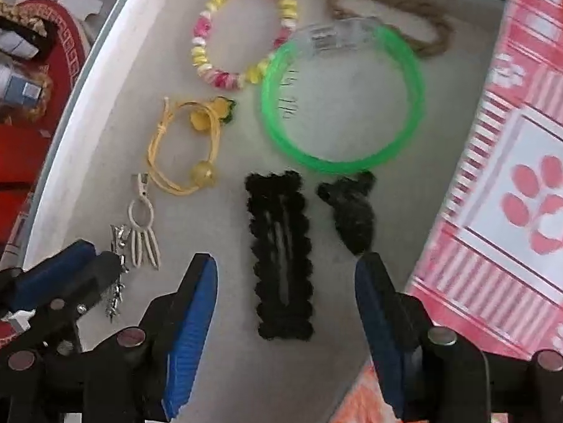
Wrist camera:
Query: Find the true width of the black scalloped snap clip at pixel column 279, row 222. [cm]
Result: roughly 2.7 cm
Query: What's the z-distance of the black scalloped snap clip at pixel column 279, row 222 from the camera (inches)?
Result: roughly 7.0 in
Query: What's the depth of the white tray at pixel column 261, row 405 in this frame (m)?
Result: roughly 0.174 m
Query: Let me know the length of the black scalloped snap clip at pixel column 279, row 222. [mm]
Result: roughly 79 mm
